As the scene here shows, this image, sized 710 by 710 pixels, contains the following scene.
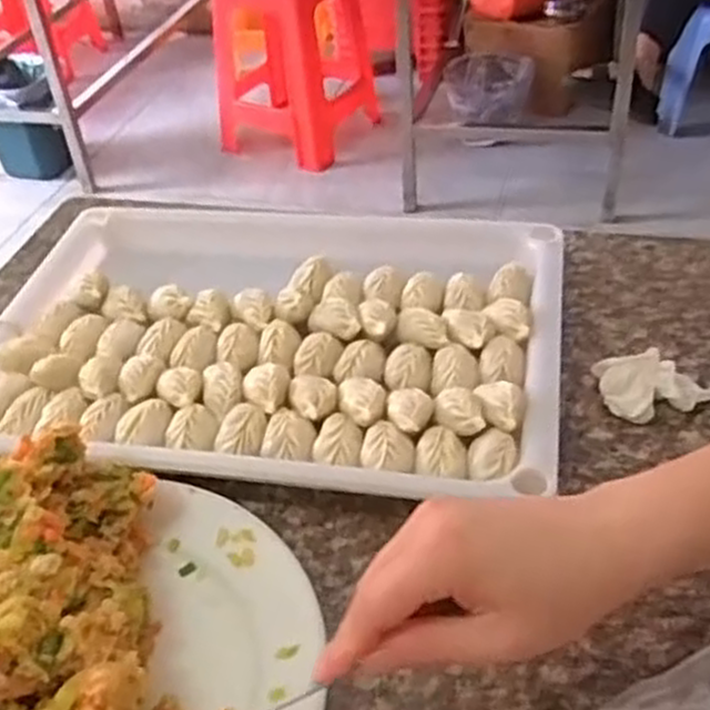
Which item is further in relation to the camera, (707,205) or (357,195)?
(357,195)

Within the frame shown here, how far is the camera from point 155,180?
2505mm

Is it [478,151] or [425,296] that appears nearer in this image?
[425,296]

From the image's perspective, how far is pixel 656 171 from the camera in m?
2.148

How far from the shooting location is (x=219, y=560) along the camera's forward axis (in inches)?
18.26

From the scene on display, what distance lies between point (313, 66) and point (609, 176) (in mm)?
795

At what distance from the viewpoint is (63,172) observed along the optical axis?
2.410 metres

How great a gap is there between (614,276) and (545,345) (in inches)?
5.82

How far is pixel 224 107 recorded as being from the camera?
2.319 metres

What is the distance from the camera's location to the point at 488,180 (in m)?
2.228

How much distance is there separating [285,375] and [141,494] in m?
0.117

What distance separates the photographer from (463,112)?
2278 mm

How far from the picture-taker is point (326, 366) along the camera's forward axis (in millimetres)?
546

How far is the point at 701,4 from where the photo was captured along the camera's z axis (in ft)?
6.663

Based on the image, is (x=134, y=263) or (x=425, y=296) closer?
(x=425, y=296)

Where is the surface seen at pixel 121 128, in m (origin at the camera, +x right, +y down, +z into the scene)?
(-0.652, -0.633, 2.418)

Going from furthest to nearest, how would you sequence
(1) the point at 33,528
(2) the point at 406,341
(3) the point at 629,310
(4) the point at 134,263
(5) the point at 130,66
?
1. (5) the point at 130,66
2. (4) the point at 134,263
3. (3) the point at 629,310
4. (2) the point at 406,341
5. (1) the point at 33,528

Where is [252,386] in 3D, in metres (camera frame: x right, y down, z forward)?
(-0.063, 0.019, 0.527)

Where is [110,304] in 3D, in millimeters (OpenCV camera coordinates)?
(-174, -36, 612)

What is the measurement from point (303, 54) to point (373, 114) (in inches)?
11.33

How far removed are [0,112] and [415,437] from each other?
6.917ft

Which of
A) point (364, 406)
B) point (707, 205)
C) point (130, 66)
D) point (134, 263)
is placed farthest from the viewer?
point (130, 66)

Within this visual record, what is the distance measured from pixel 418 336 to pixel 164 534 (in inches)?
7.92
